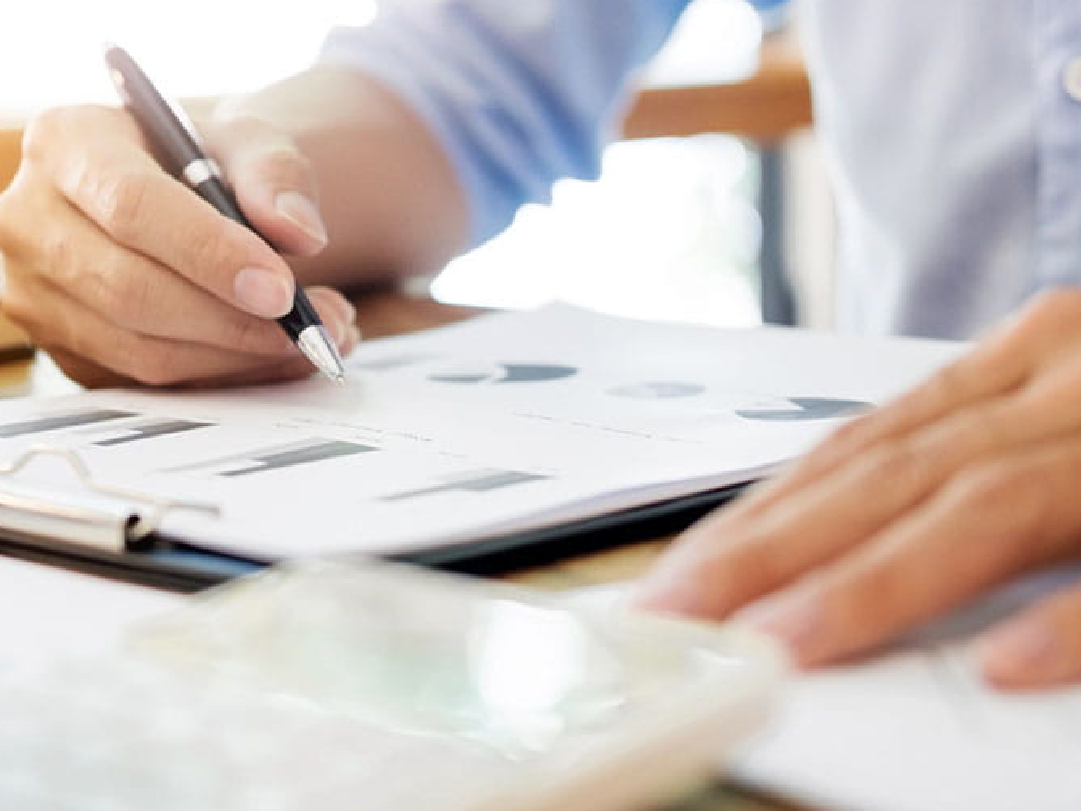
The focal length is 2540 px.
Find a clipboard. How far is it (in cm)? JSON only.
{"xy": [148, 543], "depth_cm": 59.7}
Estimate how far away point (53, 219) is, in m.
0.821
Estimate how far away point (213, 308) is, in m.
0.778
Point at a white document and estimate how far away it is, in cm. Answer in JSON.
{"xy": [414, 430], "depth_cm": 70.0}
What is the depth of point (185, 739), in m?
0.466
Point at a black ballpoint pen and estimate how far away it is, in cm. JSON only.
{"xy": [213, 187], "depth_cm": 80.6}
